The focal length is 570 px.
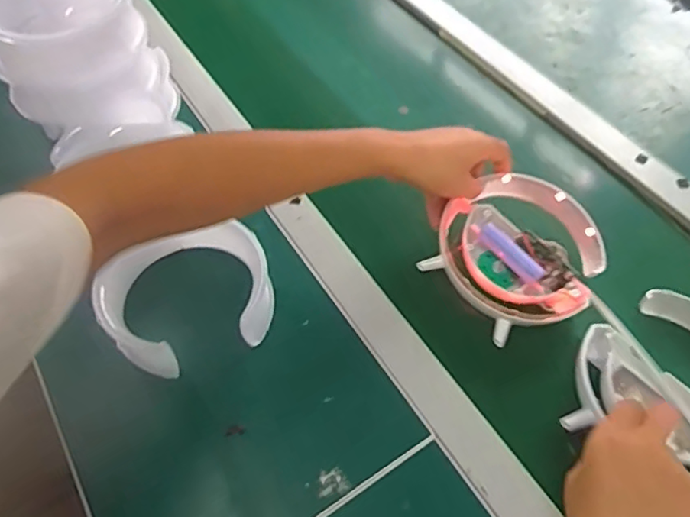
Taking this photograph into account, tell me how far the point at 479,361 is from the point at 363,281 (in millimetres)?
129

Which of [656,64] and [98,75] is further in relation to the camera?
[656,64]

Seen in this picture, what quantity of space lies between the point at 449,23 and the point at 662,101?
29.0 centimetres

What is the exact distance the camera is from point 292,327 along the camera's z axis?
51.5 centimetres

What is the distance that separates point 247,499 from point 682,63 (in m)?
0.709

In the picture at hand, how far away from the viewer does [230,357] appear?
501mm

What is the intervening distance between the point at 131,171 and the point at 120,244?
0.051 m

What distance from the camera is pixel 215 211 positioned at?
413mm

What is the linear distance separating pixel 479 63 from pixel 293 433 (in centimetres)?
52.0

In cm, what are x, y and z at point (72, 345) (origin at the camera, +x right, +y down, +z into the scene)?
(-23.2, 7.4, 49.2)

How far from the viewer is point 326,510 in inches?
16.90

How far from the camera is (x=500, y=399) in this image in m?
0.507

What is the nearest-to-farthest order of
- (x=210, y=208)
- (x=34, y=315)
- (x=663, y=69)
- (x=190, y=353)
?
(x=34, y=315), (x=210, y=208), (x=190, y=353), (x=663, y=69)

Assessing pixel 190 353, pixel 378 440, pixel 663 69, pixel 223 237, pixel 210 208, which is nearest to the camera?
pixel 210 208

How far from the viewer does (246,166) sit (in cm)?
40.7

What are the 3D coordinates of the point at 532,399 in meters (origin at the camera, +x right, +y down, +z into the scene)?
(0.162, 0.121, 0.495)

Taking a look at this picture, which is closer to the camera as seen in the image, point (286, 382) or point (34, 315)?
point (34, 315)

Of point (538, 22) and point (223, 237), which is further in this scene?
point (538, 22)

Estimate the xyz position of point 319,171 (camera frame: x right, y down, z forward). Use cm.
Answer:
(-1.9, -6.6, 43.2)

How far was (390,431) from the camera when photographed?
17.99 inches

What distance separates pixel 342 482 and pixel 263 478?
6.1 cm

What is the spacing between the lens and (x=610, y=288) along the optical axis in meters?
0.534

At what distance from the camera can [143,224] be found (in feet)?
1.272
